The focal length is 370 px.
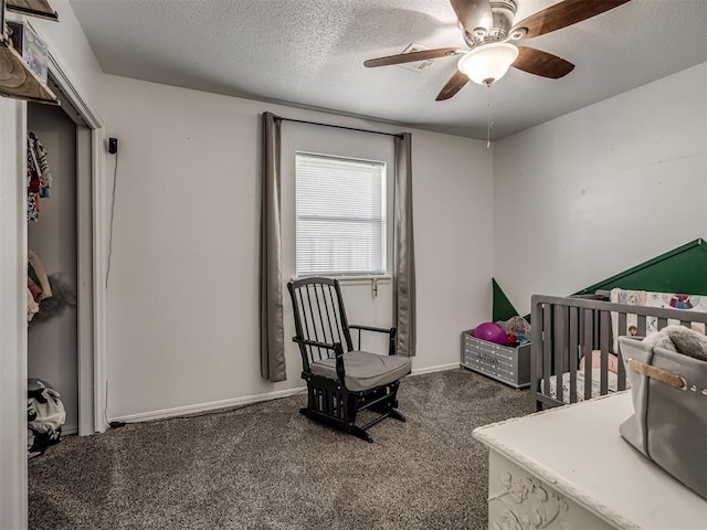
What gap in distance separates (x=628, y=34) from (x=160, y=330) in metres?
3.52

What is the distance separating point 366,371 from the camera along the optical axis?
2.40m

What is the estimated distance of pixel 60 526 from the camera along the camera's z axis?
5.30ft

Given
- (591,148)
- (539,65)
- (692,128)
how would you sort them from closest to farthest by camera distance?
(539,65) < (692,128) < (591,148)

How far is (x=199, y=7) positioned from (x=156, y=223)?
143cm

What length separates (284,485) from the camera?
188 cm

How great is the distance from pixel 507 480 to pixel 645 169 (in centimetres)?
289

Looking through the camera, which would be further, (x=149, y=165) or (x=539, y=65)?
(x=149, y=165)

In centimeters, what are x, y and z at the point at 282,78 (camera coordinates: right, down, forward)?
(-50, -131, 261)

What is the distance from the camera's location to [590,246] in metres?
3.11

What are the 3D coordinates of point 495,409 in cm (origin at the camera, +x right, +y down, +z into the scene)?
(107, 108, 278)

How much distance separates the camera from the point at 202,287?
281 cm

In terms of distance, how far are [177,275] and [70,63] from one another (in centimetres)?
140

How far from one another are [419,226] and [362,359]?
1.55 meters

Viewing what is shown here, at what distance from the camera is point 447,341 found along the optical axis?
3.79 meters

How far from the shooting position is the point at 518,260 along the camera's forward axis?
3744mm

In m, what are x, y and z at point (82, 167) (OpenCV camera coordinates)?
(-1.73, -0.62, 2.36)

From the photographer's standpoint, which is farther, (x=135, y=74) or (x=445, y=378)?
(x=445, y=378)

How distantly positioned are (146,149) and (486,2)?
7.61ft

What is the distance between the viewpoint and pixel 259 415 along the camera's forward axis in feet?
8.84

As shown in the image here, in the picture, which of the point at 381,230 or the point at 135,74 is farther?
the point at 381,230

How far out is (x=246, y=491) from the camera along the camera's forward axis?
72.3 inches

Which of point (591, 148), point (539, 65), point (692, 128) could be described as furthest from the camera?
point (591, 148)
